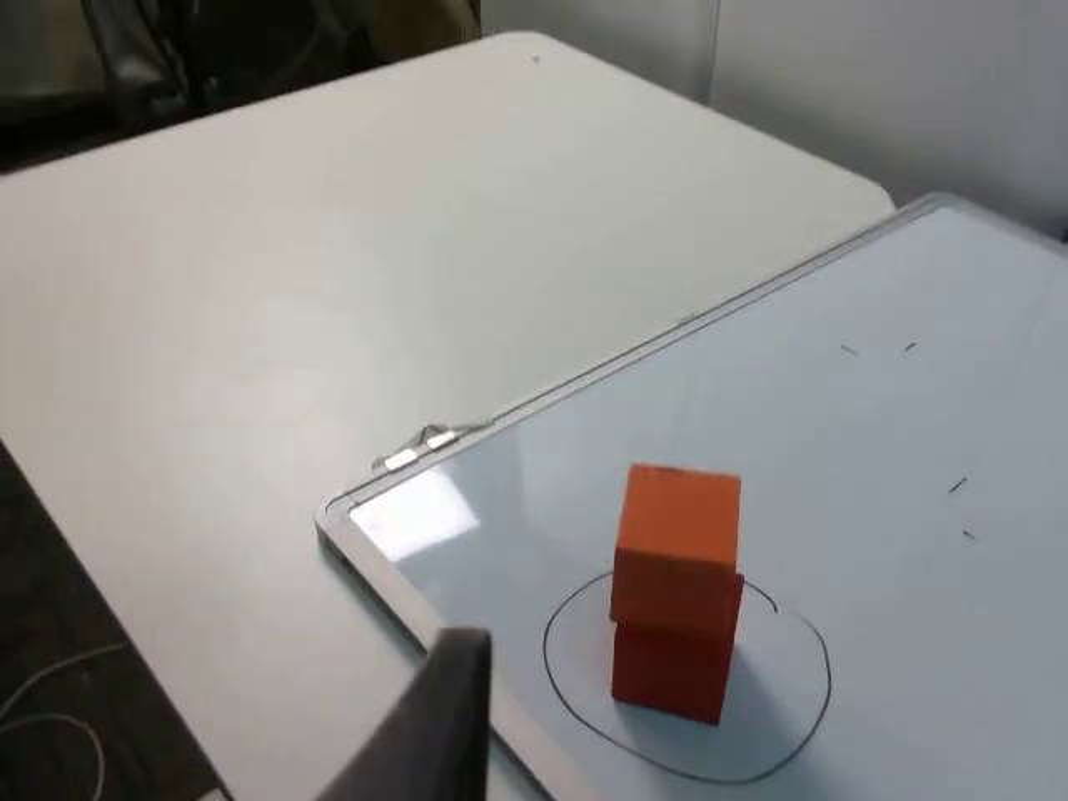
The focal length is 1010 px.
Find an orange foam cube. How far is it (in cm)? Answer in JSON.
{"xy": [676, 546], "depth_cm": 41.3}
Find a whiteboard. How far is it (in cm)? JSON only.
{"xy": [880, 391], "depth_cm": 65.2}
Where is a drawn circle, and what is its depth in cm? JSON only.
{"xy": [751, 741], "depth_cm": 45.9}
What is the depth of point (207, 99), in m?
2.375
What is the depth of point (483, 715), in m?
0.097
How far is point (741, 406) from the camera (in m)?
0.641
